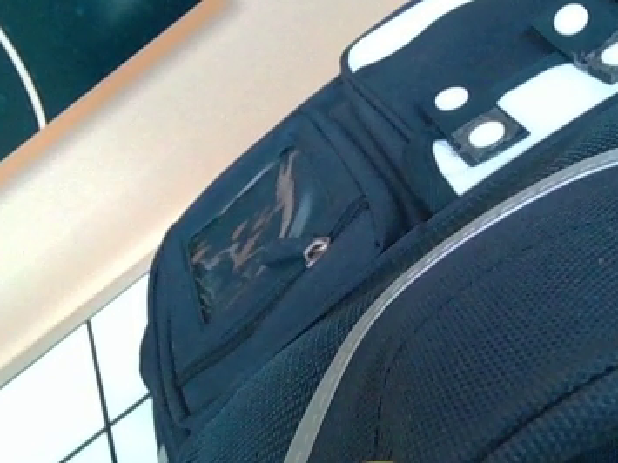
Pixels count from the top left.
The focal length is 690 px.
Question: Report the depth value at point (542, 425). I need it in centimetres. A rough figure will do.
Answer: Somewhere near 6 cm.

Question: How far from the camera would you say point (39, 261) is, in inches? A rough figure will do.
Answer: About 21 in.

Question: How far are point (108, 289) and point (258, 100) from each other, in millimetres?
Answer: About 179 mm.

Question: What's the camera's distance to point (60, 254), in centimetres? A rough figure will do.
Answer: Close to 53 cm.

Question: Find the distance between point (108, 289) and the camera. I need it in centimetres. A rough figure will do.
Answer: 53 cm or so.

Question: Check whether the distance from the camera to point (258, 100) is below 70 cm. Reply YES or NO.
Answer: YES

